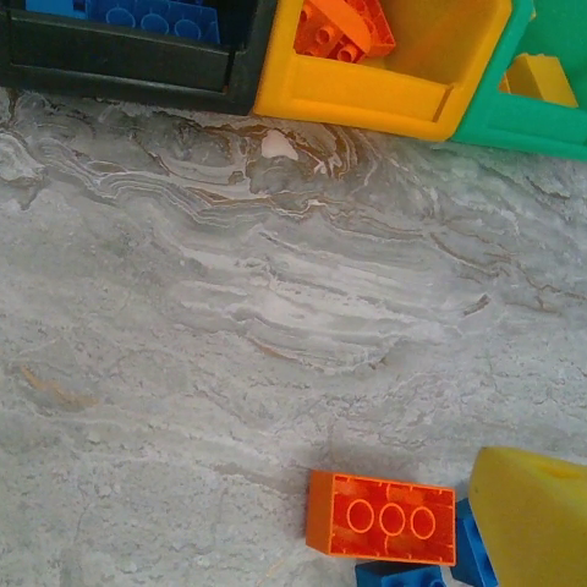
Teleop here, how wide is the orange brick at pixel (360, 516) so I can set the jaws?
Around 1.2 inches.
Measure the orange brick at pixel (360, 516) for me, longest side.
Around 2.6 inches.
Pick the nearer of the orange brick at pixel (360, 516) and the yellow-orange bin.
The orange brick.
